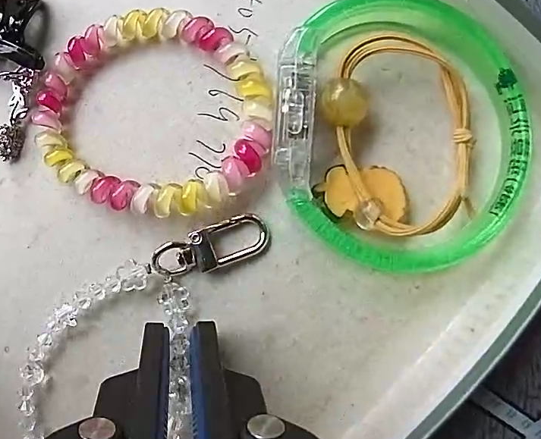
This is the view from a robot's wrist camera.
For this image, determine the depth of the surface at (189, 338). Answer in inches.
The surface at (189, 338) sits about 5.1 in away.

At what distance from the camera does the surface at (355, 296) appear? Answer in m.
About 0.129 m from the camera.

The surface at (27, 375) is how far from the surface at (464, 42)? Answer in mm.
Estimated: 171 mm.

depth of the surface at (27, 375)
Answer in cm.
Looks like 13.4 cm.

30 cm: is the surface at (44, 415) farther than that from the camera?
No

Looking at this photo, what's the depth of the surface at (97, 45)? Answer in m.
About 0.130 m.

